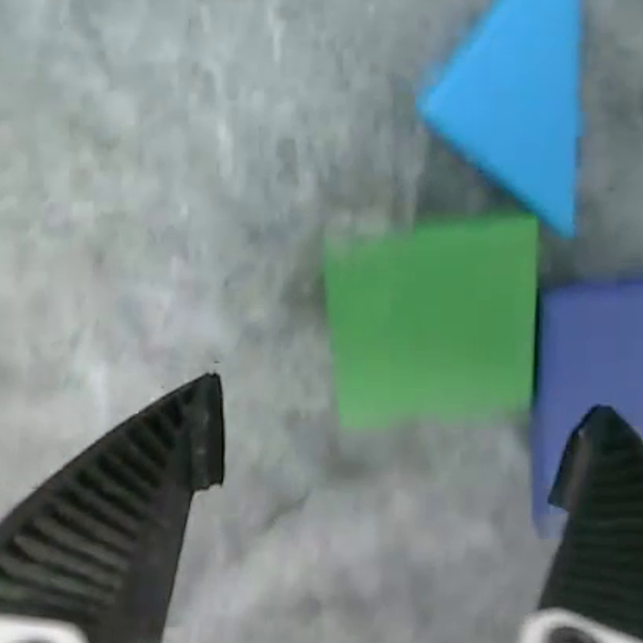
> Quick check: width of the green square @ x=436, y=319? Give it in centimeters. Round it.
approx. 4 centimeters
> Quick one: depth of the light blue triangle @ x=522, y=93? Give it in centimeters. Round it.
approx. 12 centimeters
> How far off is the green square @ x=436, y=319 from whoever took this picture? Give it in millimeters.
approx. 129 millimeters
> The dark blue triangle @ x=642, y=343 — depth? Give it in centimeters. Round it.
approx. 13 centimeters
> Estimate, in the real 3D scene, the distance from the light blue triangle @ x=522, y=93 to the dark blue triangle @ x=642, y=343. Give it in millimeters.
approx. 54 millimeters
